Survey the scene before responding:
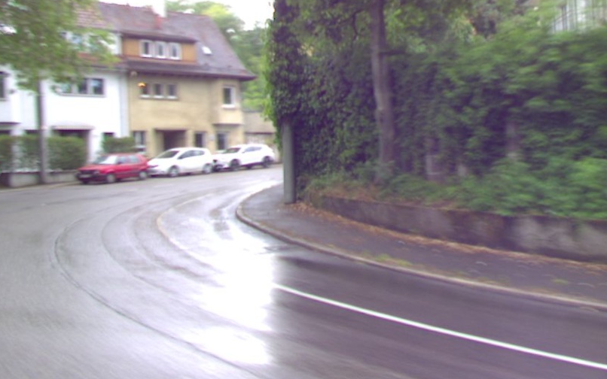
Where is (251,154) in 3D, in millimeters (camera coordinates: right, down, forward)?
(-3095, -2119, 46249)

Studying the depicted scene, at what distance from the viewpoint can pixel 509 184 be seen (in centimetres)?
1075

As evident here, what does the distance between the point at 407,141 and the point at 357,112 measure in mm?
1914

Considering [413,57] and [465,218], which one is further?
[413,57]

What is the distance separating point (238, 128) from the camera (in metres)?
49.2

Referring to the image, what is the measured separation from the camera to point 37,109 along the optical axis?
37.1 m

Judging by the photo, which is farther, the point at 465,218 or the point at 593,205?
the point at 465,218

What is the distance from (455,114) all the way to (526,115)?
144 centimetres

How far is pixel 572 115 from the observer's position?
10.6 meters

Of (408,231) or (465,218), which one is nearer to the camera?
(465,218)

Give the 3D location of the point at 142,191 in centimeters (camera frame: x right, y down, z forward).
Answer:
(-763, 6, 3717)

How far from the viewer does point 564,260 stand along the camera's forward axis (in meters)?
9.93

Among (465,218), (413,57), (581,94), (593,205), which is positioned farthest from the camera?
(413,57)

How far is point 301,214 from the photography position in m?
18.7

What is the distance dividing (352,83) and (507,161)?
4.75 m

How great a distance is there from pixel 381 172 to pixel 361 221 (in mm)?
1056

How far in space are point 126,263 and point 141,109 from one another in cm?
3379

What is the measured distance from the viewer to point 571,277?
9275 millimetres

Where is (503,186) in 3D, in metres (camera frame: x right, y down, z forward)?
(3.14, -0.05, 11.55)

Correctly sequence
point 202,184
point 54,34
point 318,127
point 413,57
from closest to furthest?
point 413,57
point 318,127
point 54,34
point 202,184

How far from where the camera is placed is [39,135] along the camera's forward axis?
4169 centimetres

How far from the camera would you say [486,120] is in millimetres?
11804

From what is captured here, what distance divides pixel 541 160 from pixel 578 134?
2.23ft
